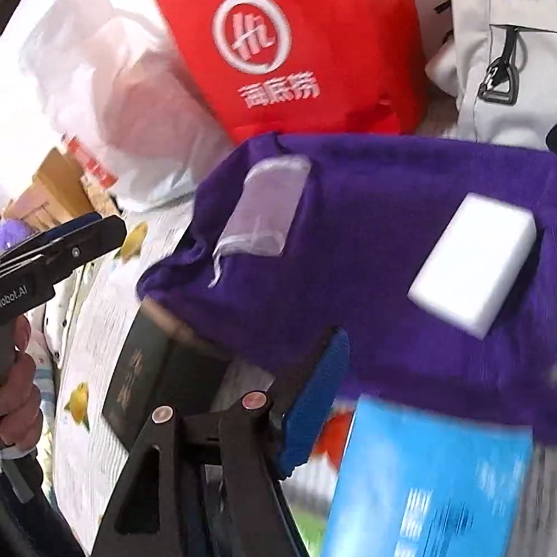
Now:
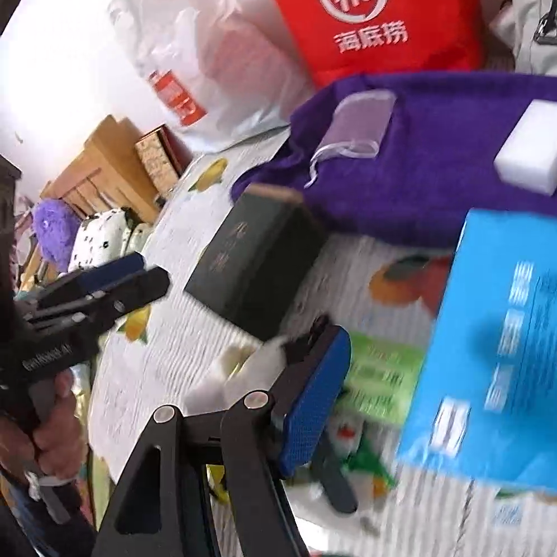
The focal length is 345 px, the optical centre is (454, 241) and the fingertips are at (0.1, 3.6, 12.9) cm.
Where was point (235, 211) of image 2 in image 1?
[135, 327]
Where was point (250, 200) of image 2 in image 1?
[143, 321]
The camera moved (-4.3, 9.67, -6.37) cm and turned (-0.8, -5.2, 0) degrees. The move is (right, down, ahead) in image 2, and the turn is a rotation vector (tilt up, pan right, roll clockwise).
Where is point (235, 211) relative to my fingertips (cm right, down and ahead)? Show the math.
Match in image 1: (135, 327)
Lens distortion: too large to triangulate
Depth ≈ 26.2 cm
Right of the camera ≈ -19.5 cm
Down from the camera ≈ -2.7 cm
From the fingertips = (right, down, depth) − fingertips = (-19.5, -2.7, 26.2) − (0.1, 3.6, 12.9) = (-19.6, -6.3, 13.3) cm
Would the fingertips close on that exact spot? no
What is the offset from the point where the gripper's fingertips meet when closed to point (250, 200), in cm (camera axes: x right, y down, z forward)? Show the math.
Match in image 1: (143, 321)
Lens distortion: too large to triangulate
Depth ≈ 26.5 cm
Right of the camera ≈ -18.1 cm
Down from the camera ≈ -3.7 cm
From the fingertips = (right, down, depth) − fingertips = (-18.1, -3.7, 26.5) − (0.1, 3.6, 12.9) = (-18.2, -7.3, 13.6) cm
Would the fingertips close on that exact spot? no
